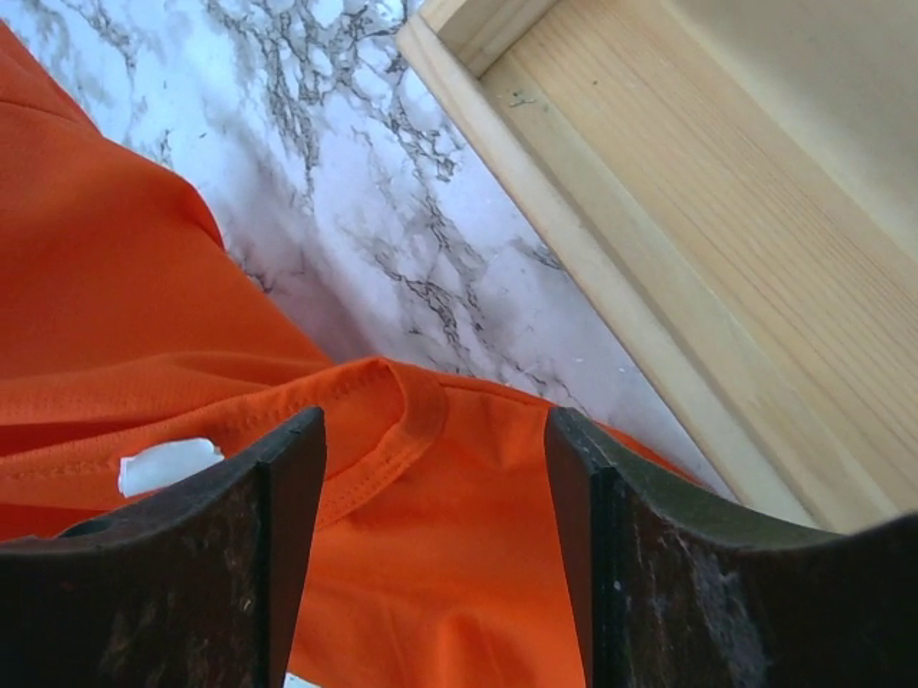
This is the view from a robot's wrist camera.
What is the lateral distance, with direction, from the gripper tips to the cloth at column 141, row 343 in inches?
left: 3.9
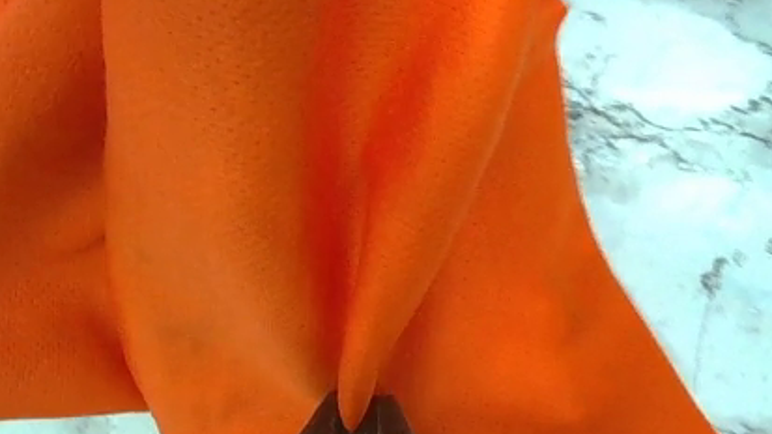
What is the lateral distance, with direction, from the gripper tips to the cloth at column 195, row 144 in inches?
left: 1.0
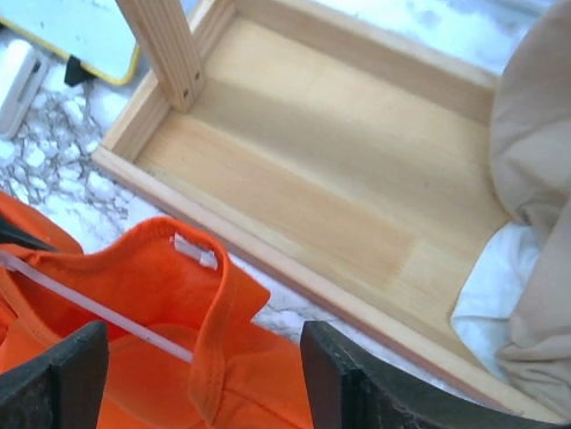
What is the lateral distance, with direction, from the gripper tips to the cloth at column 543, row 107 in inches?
right: 10.1
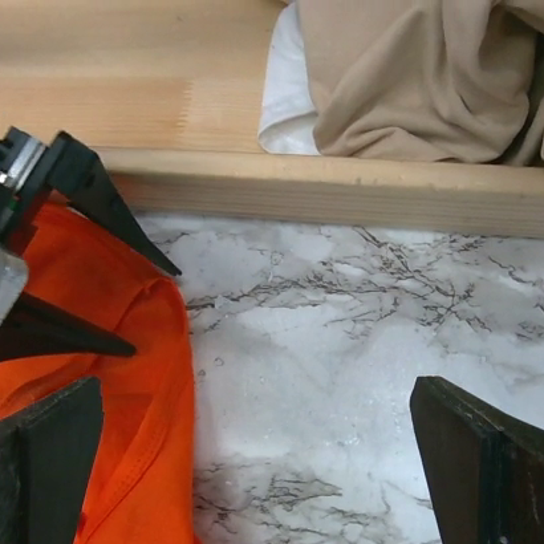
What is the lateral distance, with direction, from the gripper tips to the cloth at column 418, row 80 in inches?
right: 3.2
